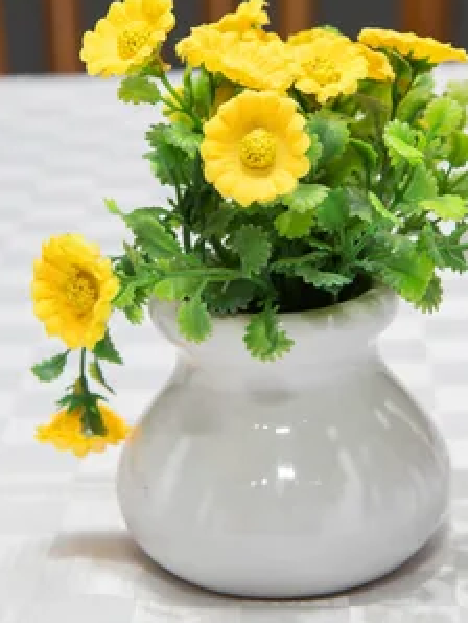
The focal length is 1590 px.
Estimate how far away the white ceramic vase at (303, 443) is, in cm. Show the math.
Endpoints: (118, 464), (450, 464)
True size ~ 11.7 cm
Size in the image = 450 - 118 = 332 px
Distance = focal length * true size / size in the image = 1590 * 11.7 / 332 = 56.0 cm
